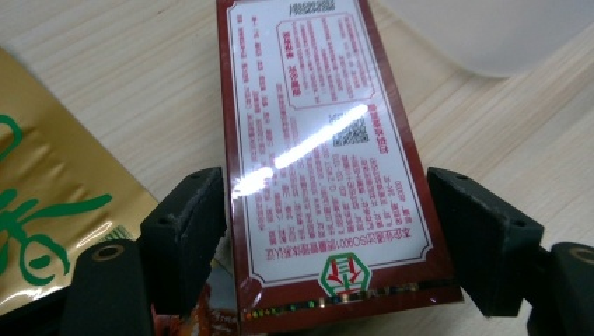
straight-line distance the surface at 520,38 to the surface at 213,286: 6 inches
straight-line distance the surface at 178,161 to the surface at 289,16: 3 inches
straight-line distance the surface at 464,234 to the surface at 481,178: 2 inches
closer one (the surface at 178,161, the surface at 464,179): the surface at 464,179
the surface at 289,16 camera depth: 4 inches
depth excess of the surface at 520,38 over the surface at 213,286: 1 inch
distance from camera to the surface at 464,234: 3 inches
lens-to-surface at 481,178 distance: 4 inches
